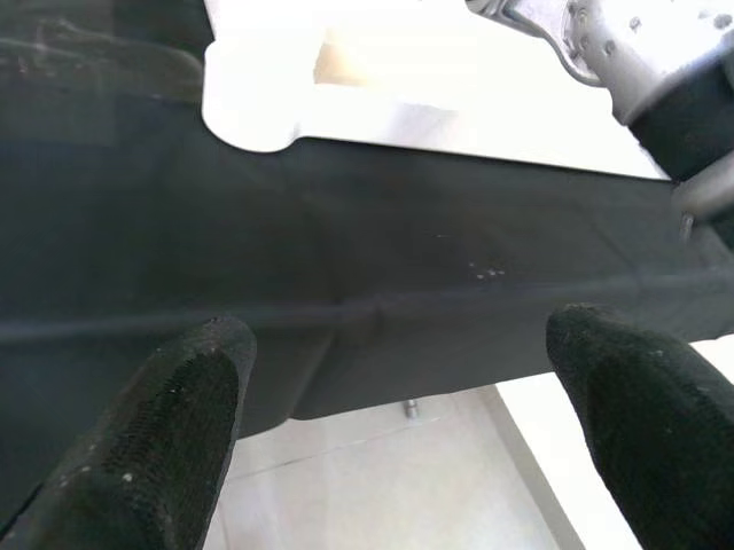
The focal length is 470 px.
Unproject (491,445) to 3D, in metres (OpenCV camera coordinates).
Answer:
(0.260, 0.365, 0.986)

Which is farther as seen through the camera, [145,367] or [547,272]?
[547,272]

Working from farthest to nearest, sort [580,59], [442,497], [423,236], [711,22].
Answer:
1. [442,497]
2. [423,236]
3. [580,59]
4. [711,22]

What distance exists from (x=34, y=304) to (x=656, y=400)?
211mm

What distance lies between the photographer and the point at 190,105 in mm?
284

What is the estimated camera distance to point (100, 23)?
0.30m

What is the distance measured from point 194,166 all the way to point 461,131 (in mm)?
187

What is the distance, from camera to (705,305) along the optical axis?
439mm

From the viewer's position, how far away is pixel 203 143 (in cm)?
27.0

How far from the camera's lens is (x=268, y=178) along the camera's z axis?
10.78 inches

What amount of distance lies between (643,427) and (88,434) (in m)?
0.08

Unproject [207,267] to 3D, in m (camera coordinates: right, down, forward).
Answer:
(-0.078, -0.003, 0.222)

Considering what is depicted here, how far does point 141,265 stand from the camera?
0.692 feet

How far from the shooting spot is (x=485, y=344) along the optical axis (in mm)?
332

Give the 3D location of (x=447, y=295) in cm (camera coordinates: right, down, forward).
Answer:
(4.8, 1.3, 28.5)

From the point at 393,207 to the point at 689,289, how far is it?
0.971ft

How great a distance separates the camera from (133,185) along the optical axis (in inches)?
9.27

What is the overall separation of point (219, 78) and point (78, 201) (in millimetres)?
94

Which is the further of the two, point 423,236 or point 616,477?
point 423,236

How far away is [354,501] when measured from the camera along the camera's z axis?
816 mm

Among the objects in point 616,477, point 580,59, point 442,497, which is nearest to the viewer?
point 616,477

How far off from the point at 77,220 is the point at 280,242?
0.10m
